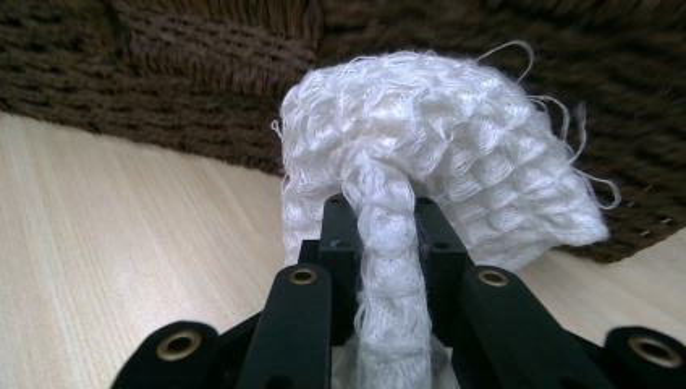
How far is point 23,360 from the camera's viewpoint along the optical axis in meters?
0.142

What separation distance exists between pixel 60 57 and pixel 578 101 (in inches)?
8.00

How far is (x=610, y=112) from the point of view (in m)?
0.106

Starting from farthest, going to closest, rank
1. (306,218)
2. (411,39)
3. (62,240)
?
(62,240) > (306,218) > (411,39)

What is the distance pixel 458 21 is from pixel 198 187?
0.150 m

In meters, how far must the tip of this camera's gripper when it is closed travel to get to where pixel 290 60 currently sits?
0.058

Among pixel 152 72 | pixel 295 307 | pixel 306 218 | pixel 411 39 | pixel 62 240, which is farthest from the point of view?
pixel 62 240

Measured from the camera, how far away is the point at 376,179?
8.8 centimetres

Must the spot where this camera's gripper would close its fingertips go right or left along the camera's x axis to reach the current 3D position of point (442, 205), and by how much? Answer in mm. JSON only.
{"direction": "right", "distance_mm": 21}

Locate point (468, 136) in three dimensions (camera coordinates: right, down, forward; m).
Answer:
(0.032, -0.014, 0.089)

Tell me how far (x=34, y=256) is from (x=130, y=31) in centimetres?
11.8

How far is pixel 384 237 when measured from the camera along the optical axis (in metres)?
0.079

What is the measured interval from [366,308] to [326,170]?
43 mm

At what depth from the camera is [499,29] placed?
9.3cm

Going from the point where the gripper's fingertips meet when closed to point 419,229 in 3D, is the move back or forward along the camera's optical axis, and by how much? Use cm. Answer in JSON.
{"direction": "back", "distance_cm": 2.6}

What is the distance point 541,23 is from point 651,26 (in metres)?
0.023

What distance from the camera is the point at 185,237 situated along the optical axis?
6.81 inches

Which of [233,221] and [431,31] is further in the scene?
[233,221]

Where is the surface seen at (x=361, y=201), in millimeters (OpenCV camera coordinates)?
(5, 2, 88)

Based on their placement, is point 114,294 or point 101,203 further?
point 101,203

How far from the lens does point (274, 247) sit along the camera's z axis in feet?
0.565

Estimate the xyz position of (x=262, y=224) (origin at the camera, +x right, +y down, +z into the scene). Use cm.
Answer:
(-4.0, 1.5, 17.8)

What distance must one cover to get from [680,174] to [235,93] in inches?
6.54

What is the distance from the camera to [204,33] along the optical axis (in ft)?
0.394

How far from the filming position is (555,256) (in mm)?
174

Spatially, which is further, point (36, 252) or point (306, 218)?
point (36, 252)

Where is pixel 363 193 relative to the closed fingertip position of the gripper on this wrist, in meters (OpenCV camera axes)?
(-0.004, -0.007, -0.024)
